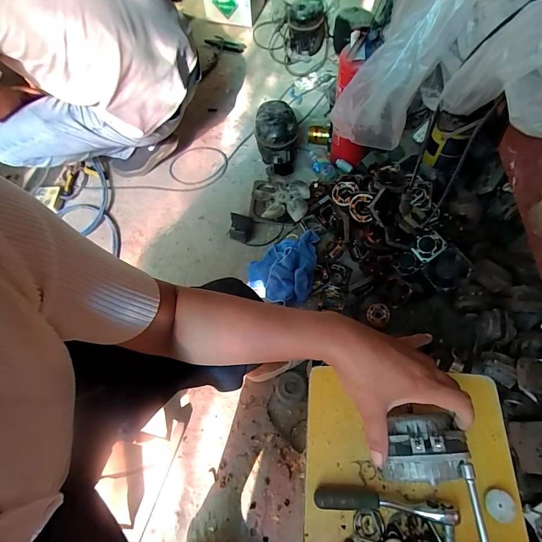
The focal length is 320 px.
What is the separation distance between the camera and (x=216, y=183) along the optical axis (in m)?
1.165

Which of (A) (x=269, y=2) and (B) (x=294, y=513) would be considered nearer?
(B) (x=294, y=513)

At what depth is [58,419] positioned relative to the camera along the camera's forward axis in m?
0.295

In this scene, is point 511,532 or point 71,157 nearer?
point 511,532

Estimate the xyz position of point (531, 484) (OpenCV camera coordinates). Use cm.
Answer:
(57.3, 47.0, 65.8)

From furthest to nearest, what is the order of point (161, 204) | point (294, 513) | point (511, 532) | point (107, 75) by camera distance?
point (161, 204) → point (107, 75) → point (294, 513) → point (511, 532)

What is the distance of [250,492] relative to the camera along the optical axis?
721 millimetres

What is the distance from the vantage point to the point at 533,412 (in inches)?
28.75

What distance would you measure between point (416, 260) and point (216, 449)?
2.413 feet

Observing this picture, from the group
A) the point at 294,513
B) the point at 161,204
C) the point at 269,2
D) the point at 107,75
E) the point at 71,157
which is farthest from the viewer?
the point at 269,2

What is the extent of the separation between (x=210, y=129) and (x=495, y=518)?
1.358 metres

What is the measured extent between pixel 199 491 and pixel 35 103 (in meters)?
1.033

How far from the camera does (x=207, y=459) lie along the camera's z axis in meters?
0.756

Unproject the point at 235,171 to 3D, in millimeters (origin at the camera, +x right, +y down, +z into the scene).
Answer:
(-125, -363, 1182)

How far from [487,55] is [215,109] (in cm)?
114.9

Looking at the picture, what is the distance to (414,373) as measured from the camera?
286mm

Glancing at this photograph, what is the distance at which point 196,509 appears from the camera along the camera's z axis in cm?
71.3

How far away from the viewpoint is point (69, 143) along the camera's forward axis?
3.083ft

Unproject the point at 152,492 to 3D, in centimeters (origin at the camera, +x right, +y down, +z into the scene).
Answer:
(-26.7, 50.4, 72.8)

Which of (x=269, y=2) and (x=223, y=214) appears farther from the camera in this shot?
(x=269, y=2)

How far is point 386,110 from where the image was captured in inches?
21.86

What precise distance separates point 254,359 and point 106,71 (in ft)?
2.770

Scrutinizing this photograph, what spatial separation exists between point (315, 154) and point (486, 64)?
2.570ft
